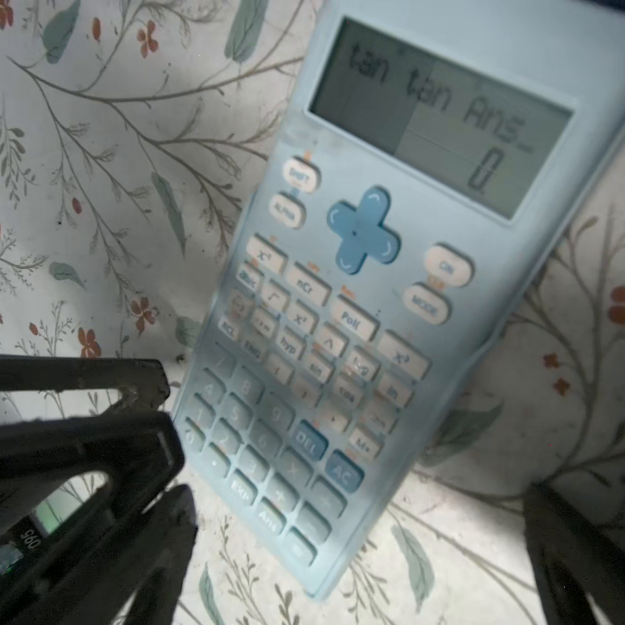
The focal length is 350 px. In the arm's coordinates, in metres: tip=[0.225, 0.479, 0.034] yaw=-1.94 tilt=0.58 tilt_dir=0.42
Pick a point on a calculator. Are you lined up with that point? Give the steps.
Calculator: pixel (462, 111)
Spot straight below the gripper: (365, 494)
Error right in the image ≈ 0.025 m
Error up in the image ≈ 0.092 m
Image right, in the arm's axes = (cos(yaw), sin(yaw)) = (cos(-1.94), sin(-1.94)) = (-0.361, -0.933)
Image up, in the arm's axes = (-sin(yaw), cos(yaw)) = (0.933, -0.361)
Move = error right · image right + error up · image up = 0.025 · (-0.361, -0.933) + 0.092 · (0.933, -0.361) = (0.077, -0.057) m
New position = tip + move = (0.225, 0.479) + (0.077, -0.057) = (0.302, 0.422) m
Distance to move = √(0.077² + (-0.057)²) = 0.096 m
Lined up (within 0.02 m)? 0.096 ≥ 0.02, so no
